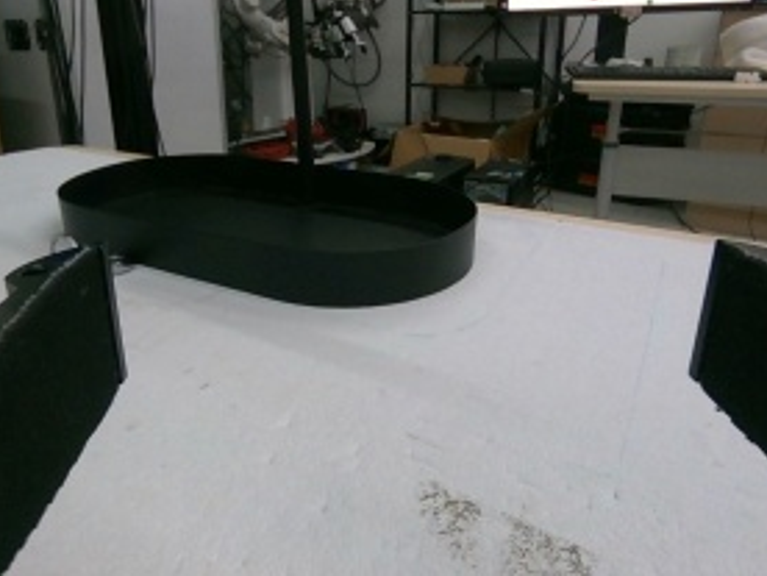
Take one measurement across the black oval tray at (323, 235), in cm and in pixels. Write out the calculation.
Actual size ≈ 25.3 cm
Opposite edges: (63, 206), (472, 254)
Size in pixels = √((472 − 63)² + (254 − 206)²) = 412 px
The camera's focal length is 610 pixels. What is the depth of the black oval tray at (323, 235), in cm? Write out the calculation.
Distance from the camera = focal length × actual size ÷ size in pixels = 610 × 25.3 ÷ 412 = 37.5 cm
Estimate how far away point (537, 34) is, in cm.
309.9
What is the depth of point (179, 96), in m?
2.505
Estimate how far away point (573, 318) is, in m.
0.287
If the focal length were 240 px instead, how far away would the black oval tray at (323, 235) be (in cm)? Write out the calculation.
Distance from the camera = focal length × actual size ÷ size in pixels = 240 × 25.3 ÷ 412 = 14.7 cm
